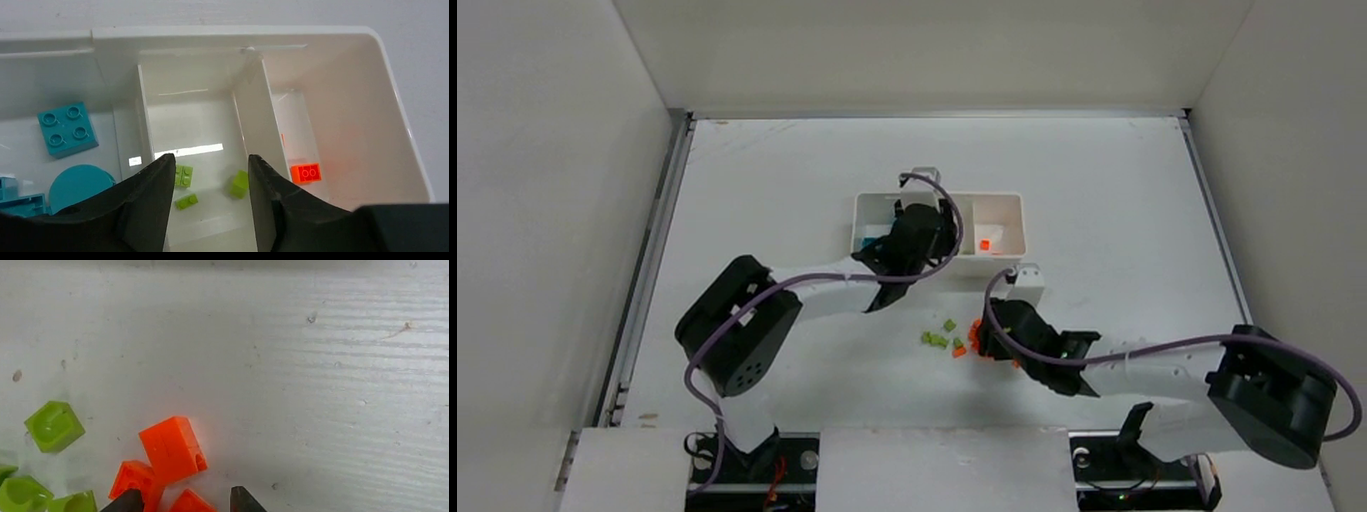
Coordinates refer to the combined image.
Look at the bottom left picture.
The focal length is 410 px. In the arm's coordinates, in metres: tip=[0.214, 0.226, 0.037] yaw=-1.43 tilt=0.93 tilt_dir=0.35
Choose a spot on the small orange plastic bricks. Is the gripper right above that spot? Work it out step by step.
Small orange plastic bricks: pixel (173, 449)
Spot straight below the gripper: (195, 493)
Offset right in the picture ≈ -0.005 m
Offset up in the picture ≈ 0.017 m
Picture right, in the arm's axes = (cos(yaw), sin(yaw)) = (cos(-1.43), sin(-1.43)) = (0.140, -0.990)
Picture up, in the arm's axes = (-sin(yaw), cos(yaw)) = (0.990, 0.140)
Move = offset right × picture right + offset up × picture up = -0.005 × (0.140, -0.990) + 0.017 × (0.990, 0.140) = (0.016, 0.007) m
New position = tip + move = (0.214, 0.226) + (0.016, 0.007) = (0.230, 0.233) m
Length of the move = √(0.016² + 0.007²) = 0.017 m
Lined up (within 0.02 m)? 0.017 < 0.02, so yes
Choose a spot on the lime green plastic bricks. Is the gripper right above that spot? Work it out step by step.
Lime green plastic bricks: pixel (54, 425)
Spot straight below the gripper: (195, 493)
Offset right in the picture ≈ -0.058 m
Offset up in the picture ≈ 0.027 m
Picture right, in the arm's axes = (cos(yaw), sin(yaw)) = (cos(-1.43), sin(-1.43)) = (0.140, -0.990)
Picture up, in the arm's axes = (-sin(yaw), cos(yaw)) = (0.990, 0.140)
Move = offset right × picture right + offset up × picture up = -0.058 × (0.140, -0.990) + 0.027 × (0.990, 0.140) = (0.019, 0.061) m
New position = tip + move = (0.214, 0.226) + (0.019, 0.061) = (0.233, 0.287) m
Length of the move = √(0.019² + 0.061²) = 0.064 m
Lined up (within 0.02 m)? 0.064 ≥ 0.02, so no
